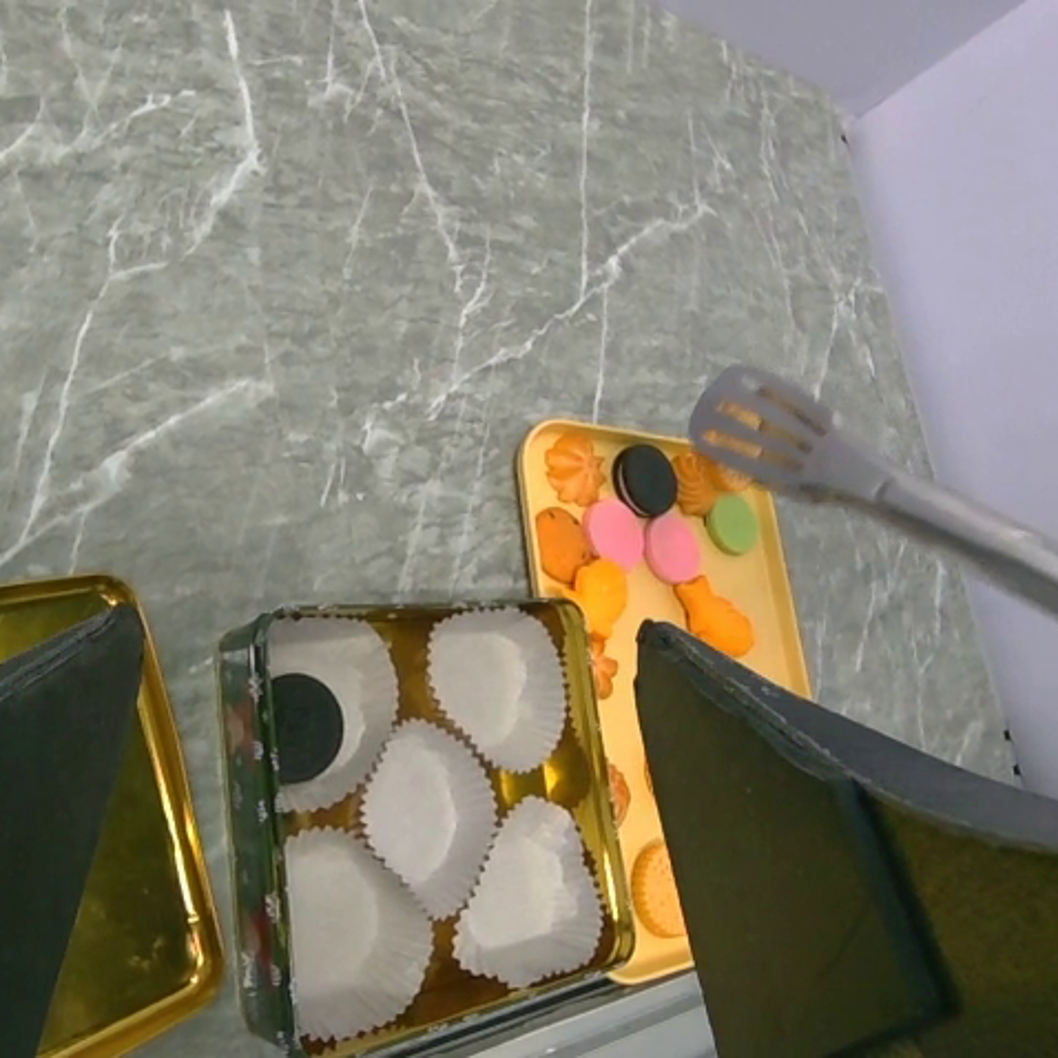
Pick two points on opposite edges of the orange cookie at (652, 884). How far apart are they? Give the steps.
Real size ≈ 4.6 cm
Edges: (644, 846), (664, 936)
Apparent size = √((664 − 644)² + (936 − 846)²) = 92 px
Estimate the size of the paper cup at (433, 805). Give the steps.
Real size ≈ 6.5 cm
Edges: (401, 875), (462, 745)
Apparent size = √((462 − 401)² + (875 − 745)²) = 144 px
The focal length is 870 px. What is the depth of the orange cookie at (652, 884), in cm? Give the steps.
Distance = focal length × real size / apparent size = 870 × 4.6 / 92 = 43.5 cm
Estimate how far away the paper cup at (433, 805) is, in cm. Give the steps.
Distance = focal length × real size / apparent size = 870 × 6.5 / 144 = 39.3 cm
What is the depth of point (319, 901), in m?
0.361
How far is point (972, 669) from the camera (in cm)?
71.7
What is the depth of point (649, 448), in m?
0.546
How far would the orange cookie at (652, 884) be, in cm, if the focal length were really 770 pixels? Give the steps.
Distance = focal length × real size / apparent size = 770 × 4.6 / 92 = 38.5 cm
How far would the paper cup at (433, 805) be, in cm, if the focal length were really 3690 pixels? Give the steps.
Distance = focal length × real size / apparent size = 3690 × 6.5 / 144 = 166.6 cm
